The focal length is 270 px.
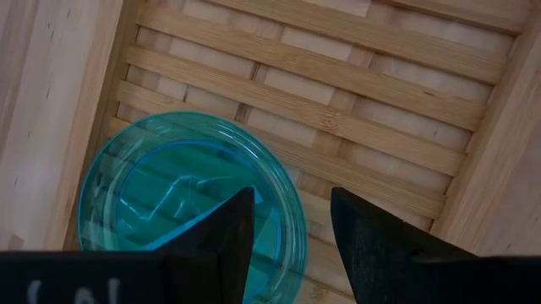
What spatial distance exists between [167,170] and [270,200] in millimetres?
74

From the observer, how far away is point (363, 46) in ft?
0.523

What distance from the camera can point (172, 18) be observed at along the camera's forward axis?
0.596ft

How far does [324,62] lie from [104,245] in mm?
197

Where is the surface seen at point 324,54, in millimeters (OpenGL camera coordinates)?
(31, 61, -165)

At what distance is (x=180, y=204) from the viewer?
18.7cm

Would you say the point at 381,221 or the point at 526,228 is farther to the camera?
the point at 526,228

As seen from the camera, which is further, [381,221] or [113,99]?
[113,99]

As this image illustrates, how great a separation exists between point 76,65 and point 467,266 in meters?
0.252

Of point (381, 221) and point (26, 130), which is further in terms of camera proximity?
point (26, 130)

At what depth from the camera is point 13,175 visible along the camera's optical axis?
219 mm

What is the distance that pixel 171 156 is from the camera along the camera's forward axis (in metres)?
0.186

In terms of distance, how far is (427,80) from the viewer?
154 millimetres

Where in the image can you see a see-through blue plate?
[182,207]

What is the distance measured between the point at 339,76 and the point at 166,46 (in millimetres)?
117

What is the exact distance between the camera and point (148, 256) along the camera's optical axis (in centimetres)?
3.6

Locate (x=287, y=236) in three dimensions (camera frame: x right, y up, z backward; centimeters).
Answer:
(1.0, -5.2, -17.3)

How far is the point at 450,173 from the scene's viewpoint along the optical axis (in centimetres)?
15.3
